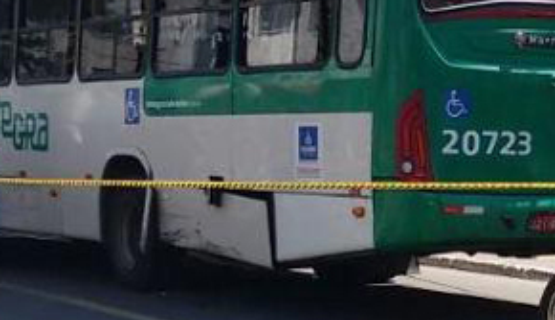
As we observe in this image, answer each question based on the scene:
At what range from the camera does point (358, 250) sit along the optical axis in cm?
897

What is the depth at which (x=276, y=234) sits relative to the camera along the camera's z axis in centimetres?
967

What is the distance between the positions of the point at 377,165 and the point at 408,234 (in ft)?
1.64

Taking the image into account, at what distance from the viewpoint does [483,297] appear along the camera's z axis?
11331mm

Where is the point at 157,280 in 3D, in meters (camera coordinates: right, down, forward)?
(-1.04, 1.05, 11.35)

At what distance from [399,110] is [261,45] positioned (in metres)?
1.61

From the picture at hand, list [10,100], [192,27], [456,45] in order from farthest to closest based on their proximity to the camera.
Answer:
1. [10,100]
2. [192,27]
3. [456,45]

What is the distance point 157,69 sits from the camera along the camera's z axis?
11.0 m

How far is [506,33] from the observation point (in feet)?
29.5

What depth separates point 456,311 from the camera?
1049cm

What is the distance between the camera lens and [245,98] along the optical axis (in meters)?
9.96

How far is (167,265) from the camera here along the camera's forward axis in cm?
1139

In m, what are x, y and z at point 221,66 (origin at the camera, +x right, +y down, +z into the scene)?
(-0.44, -0.74, 10.24)

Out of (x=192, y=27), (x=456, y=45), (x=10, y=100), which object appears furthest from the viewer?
(x=10, y=100)

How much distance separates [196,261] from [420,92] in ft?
16.4

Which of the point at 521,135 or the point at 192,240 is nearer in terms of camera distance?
the point at 521,135

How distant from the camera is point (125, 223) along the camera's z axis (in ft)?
38.1

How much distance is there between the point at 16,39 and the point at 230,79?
365 cm

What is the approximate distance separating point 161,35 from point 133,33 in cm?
44

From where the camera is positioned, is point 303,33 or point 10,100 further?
point 10,100

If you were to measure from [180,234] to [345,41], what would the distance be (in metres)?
2.63

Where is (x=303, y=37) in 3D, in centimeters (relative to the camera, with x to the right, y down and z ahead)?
(18, -88, 946)
